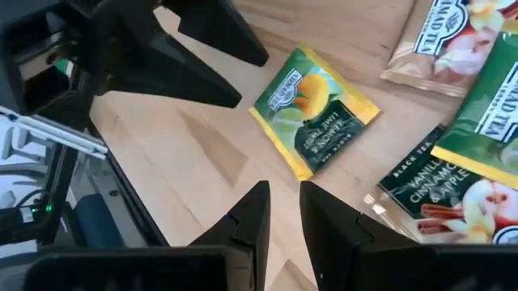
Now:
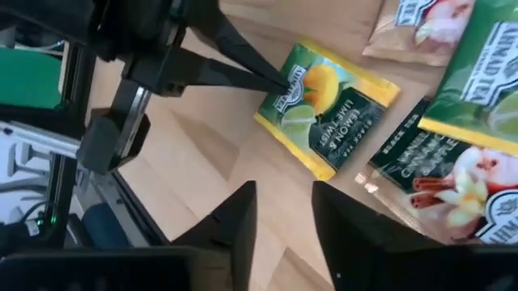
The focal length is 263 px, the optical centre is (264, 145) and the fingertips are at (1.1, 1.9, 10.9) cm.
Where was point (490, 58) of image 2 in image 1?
[507, 95]
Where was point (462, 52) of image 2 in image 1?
[480, 85]
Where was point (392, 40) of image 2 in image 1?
[410, 67]
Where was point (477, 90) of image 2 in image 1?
[493, 125]
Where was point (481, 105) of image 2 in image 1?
[496, 140]
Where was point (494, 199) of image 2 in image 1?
[501, 233]
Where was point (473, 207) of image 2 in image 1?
[480, 239]
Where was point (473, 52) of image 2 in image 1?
[490, 87]
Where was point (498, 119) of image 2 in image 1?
[512, 155]
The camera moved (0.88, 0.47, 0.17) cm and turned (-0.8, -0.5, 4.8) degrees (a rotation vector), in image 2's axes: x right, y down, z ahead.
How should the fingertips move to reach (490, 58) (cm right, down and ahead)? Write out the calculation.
Match in image 1: (507, 95)
Lens distortion: small
With the camera's turn undone = (507, 95) rotated by (0.8, 0.5, -4.8) degrees = (507, 70)
Shift in x = 507 - 490 = 17 px
Pixels from centre = 507 - 264 = 243 px
Depth = (focal length * move right - pixels from centre * move ahead) / shift = (263 * 0.88 - 243 * 0.17) / 17 = (231.44 - 41.31) / 17 = 190.13 / 17 = 11.2 cm
Right of the camera = (x - centre x) * depth / focal length = (490 - 264) * 11.2 / 263 = 9.6 cm
Down from the camera = (y - centre y) * depth / focal length = (58 - 145) * 11.2 / 263 = -3.7 cm
From the fingertips = (right, down, depth) - fingertips = (9.6, -3.7, 11.2) - (1.1, 1.9, 10.9) = (8.5, -5.6, 0.3) cm
Between the fingers? no
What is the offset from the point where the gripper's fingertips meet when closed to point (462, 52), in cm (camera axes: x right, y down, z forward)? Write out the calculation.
Match in image 1: (480, 85)
Lens distortion: small
With the camera's turn undone = (480, 85) rotated by (0.8, 0.5, -4.8) degrees = (479, 62)
Shift in x = 479 - 462 = 17 px
Pixels from centre = 479 - 264 = 215 px
Depth = (focal length * move right - pixels from centre * move ahead) / shift = (263 * 0.88 - 215 * 0.17) / 17 = (231.44 - 36.55) / 17 = 194.89 / 17 = 11.5 cm
Right of the camera = (x - centre x) * depth / focal length = (462 - 264) * 11.5 / 263 = 8.7 cm
Down from the camera = (y - centre y) * depth / focal length = (52 - 145) * 11.5 / 263 = -4.1 cm
From the fingertips = (right, down, depth) - fingertips = (8.7, -4.1, 11.5) - (1.1, 1.9, 10.9) = (7.6, -6.0, 0.6) cm
Between the fingers? no
